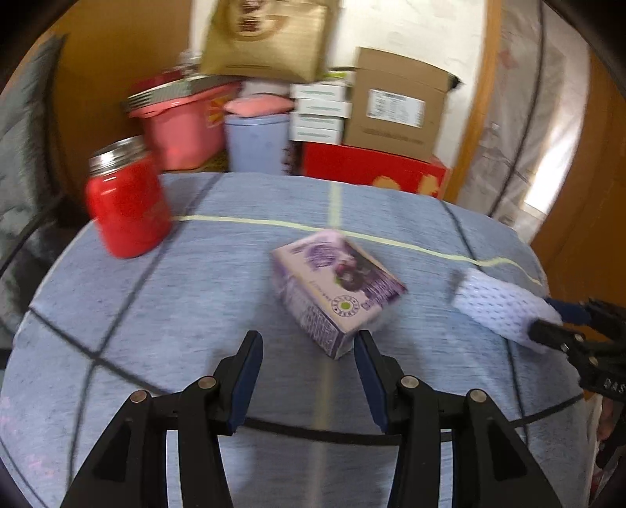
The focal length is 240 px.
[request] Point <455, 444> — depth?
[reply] ~5.5 centimeters
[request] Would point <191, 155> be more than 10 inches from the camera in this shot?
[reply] yep
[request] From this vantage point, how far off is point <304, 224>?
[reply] ~22.5 centimeters
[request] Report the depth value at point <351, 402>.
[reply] ~12.0 centimeters
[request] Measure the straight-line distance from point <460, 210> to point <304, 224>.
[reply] ~23.0 centimeters
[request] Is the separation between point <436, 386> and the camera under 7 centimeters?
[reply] nope
